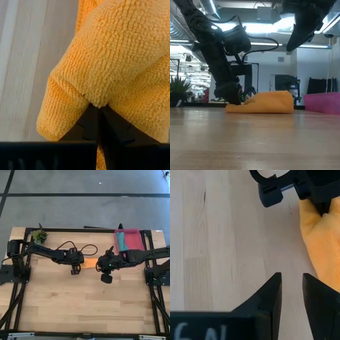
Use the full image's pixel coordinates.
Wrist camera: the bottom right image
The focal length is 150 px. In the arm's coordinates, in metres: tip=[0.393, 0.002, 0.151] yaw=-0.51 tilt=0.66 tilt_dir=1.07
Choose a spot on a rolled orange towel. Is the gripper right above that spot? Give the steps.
Rolled orange towel: at (330, 245)
Going straight down, the gripper lands at: (284, 294)
Gap right in the image ≈ 0.071 m
Gap up in the image ≈ 0.073 m
Image right, in the arm's axes = (cos(yaw), sin(yaw)) = (cos(-0.51), sin(-0.51)) = (0.873, -0.488)
Image up, in the arm's axes = (-sin(yaw), cos(yaw)) = (0.488, 0.873)
Move = gap right · image right + gap up · image up = 0.071 · (0.873, -0.488) + 0.073 · (0.488, 0.873) = (0.098, 0.029) m
Goal = tip + move = (0.393, 0.002) + (0.098, 0.029) = (0.491, 0.031) m
Distance to move = √(0.098² + 0.029²) = 0.102 m
Lined up (within 0.02 m)? 0.102 ≥ 0.02, so no
